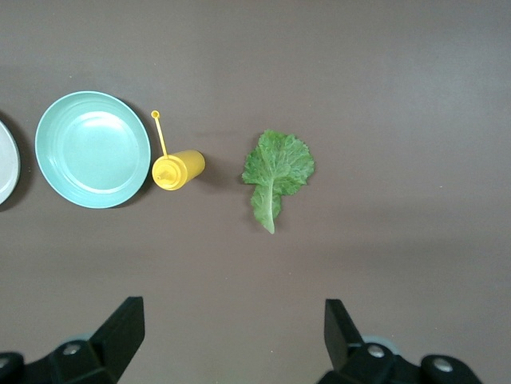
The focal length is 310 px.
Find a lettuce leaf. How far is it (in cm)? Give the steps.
Pixel: (274, 172)
Edges: (252, 207), (297, 138)
Size in pixels = sqrt((297 - 252)^2 + (207 - 138)^2) = 82 px
Physical size ≈ 14.2 cm
Depth = focal length * physical size / size in pixels = 310 * 14.2 / 82 = 53.7 cm
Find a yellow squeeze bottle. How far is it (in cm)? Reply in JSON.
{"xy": [177, 168], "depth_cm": 40.3}
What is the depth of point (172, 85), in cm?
52.7
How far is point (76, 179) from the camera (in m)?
0.553
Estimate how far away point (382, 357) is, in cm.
10.0
